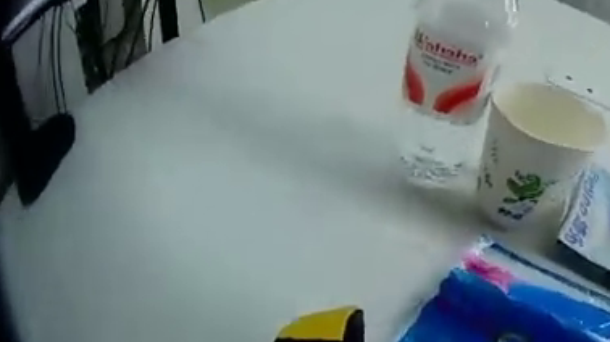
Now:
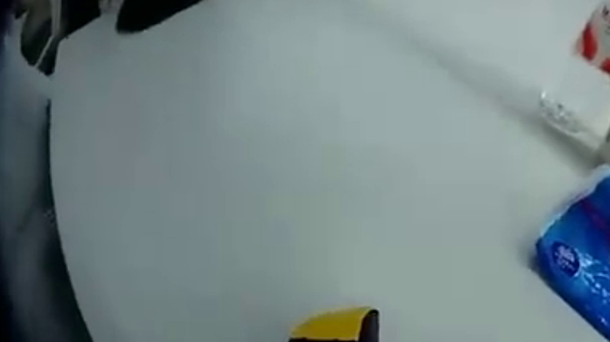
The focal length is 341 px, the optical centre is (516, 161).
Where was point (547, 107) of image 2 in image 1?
[407, 161]
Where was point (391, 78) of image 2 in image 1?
[231, 187]
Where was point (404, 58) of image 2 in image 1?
[244, 154]
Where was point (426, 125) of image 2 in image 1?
[266, 238]
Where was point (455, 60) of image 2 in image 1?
[301, 133]
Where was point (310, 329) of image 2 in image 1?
on the gripper
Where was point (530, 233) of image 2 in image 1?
out of view
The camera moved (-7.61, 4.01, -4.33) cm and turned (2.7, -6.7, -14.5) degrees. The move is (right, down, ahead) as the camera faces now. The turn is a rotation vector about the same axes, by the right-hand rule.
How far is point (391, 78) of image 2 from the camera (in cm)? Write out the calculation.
Same point in image 1: (231, 187)
Lens distortion: too large to triangulate
Depth ≈ 22.8 cm
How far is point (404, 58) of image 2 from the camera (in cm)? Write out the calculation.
Same point in image 1: (244, 154)
Lens distortion: too large to triangulate
Depth ≈ 25.1 cm
